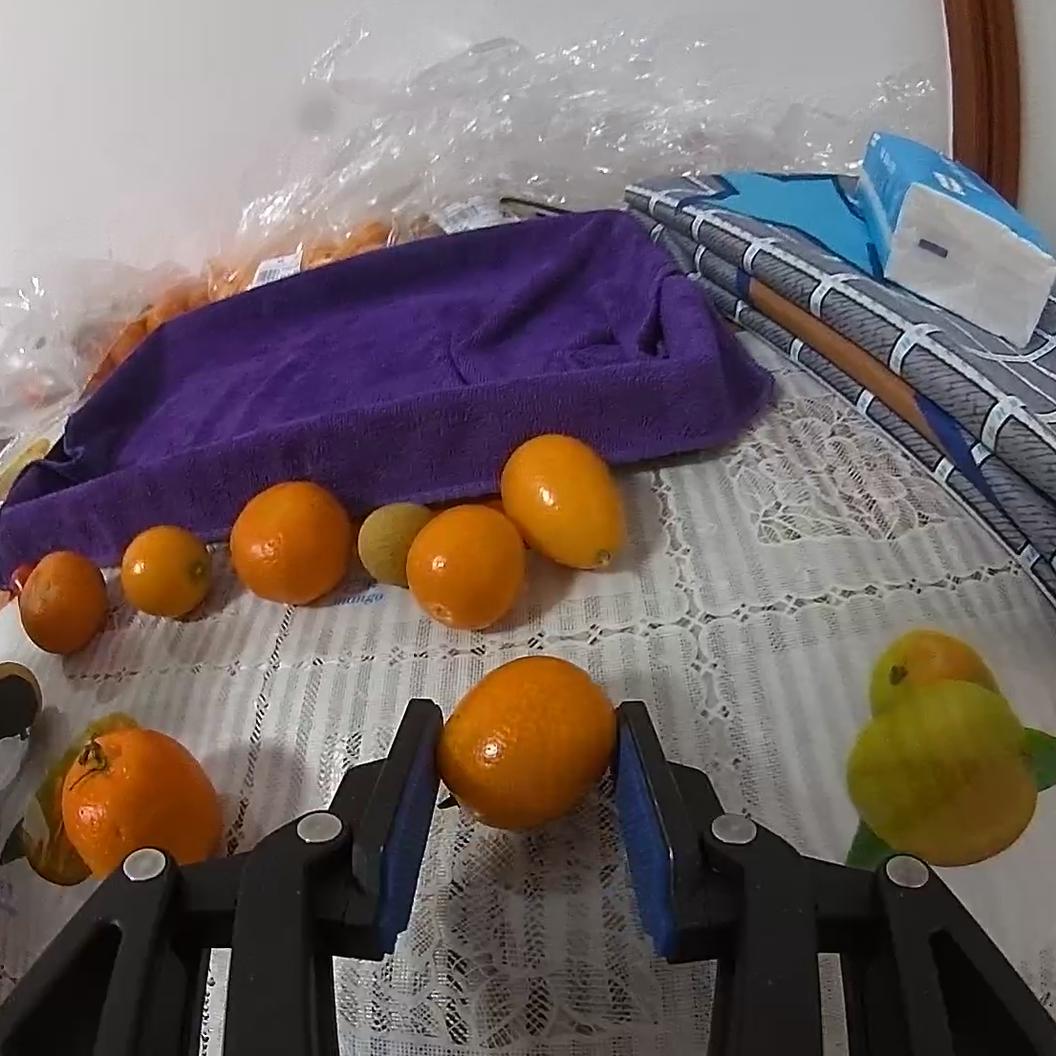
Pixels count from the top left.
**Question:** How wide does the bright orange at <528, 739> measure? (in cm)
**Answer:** The span of the bright orange at <528, 739> from edge to edge is 3.4cm.

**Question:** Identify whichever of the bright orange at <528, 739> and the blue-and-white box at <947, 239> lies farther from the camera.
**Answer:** Checking the bright orange at <528, 739> against the blue-and-white box at <947, 239>, the farther from the camera turns out to be the blue-and-white box.

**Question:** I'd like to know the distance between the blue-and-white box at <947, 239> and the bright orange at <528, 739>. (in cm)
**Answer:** The estimated distance from the bright orange at <528, 739> to the blue-and-white box at <947, 239> is 27.3cm.

